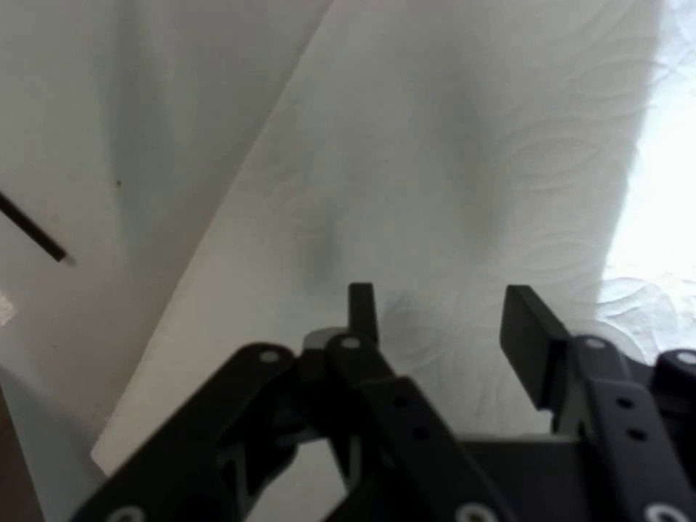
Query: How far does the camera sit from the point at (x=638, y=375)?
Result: That's 121 mm.
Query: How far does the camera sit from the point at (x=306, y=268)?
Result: That's 191 mm.
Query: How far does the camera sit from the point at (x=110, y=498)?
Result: That's 79 mm.
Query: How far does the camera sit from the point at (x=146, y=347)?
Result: That's 214 mm.
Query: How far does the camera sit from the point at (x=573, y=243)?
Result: That's 181 mm.
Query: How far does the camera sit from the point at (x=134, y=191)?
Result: That's 182 mm.
